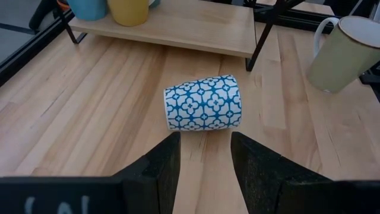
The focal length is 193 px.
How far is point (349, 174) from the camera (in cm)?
29.6
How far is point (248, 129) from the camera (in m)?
0.331
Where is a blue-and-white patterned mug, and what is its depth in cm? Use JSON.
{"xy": [203, 111], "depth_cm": 26.6}
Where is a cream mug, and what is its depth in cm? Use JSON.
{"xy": [344, 50], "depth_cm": 33.0}
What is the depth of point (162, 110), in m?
0.343
